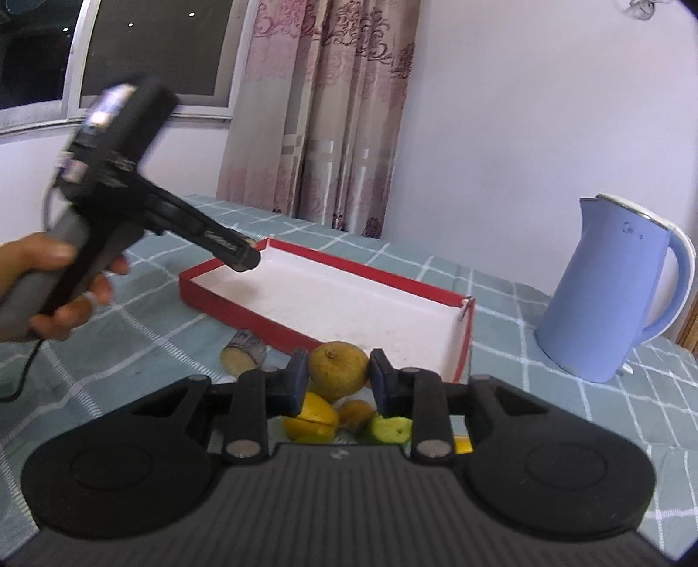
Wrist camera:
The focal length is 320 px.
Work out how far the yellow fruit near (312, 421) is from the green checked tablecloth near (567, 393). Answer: ~305 mm
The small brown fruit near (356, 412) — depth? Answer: ~228 mm
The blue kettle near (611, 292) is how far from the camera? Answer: ~292 mm
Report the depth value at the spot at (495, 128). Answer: ~1022 mm
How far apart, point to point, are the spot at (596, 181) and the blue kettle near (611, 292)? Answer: ~867 mm
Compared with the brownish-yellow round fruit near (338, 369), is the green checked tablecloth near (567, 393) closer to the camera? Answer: no
